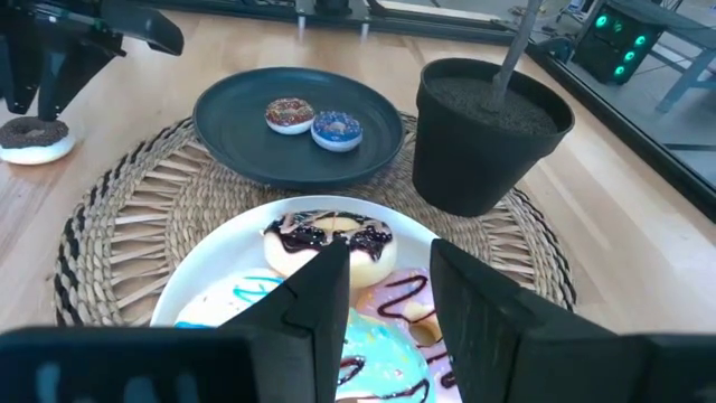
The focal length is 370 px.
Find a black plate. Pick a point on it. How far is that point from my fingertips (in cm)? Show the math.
Where the fingertips would meet: pixel (393, 262), depth ≈ 10.9 cm
Black plate: pixel (284, 161), depth ≈ 32.6 cm
Ahead = object depth - fingertip depth = 32.6 - 10.9 = 21.7 cm
Right of the fingertips ≈ -7.5 cm
Down from the fingertips ≈ -5.3 cm
Straight-line distance = sqrt(ahead^2 + right^2 + down^2) = sqrt(21.7^2 + (-7.5)^2 + (-5.3)^2) = 23.6 cm
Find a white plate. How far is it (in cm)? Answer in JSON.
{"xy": [227, 252], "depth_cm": 23.9}
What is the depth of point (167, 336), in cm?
3.7
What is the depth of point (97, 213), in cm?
26.2
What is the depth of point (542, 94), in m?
0.310
